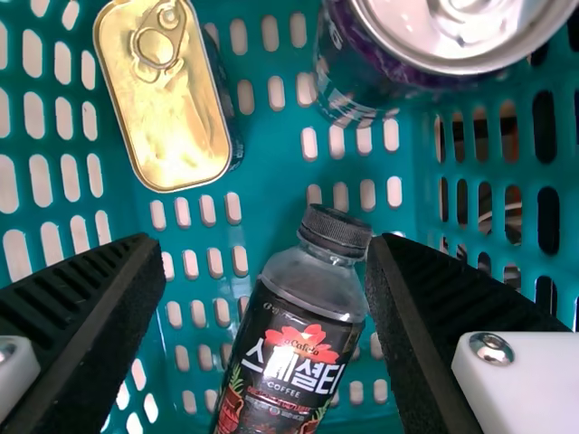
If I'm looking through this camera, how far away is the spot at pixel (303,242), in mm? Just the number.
197
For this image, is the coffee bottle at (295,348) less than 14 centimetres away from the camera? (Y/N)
N
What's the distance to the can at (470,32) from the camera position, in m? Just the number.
0.08
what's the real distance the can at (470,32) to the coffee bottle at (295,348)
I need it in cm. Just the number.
16
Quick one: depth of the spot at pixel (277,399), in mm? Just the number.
188
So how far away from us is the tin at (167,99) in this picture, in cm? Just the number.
18
